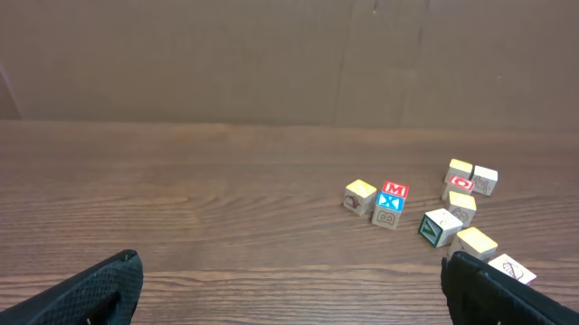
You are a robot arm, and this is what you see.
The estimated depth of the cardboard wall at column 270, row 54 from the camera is 545 mm.
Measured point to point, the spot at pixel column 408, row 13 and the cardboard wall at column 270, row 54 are 261 mm apart.
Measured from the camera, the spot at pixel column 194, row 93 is 570 mm away.
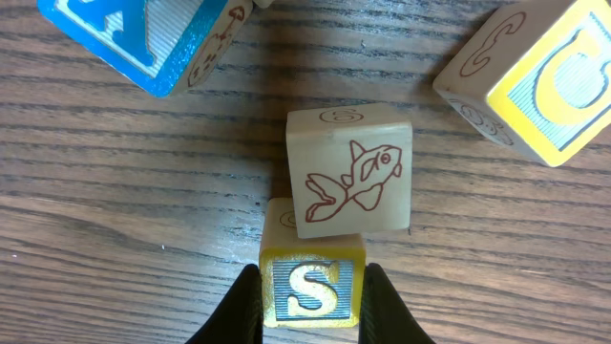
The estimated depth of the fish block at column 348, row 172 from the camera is 76 mm.
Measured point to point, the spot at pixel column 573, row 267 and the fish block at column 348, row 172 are 120 mm apart.
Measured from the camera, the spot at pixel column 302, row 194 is 78 mm away.
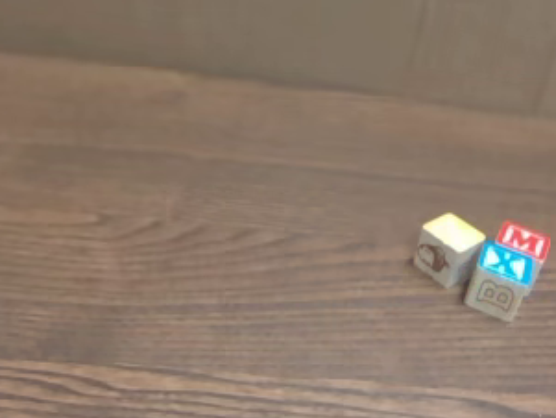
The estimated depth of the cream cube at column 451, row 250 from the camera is 362 mm.
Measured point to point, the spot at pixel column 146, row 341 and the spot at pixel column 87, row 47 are 388 mm apart.
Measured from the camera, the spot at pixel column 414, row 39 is 589 mm away.
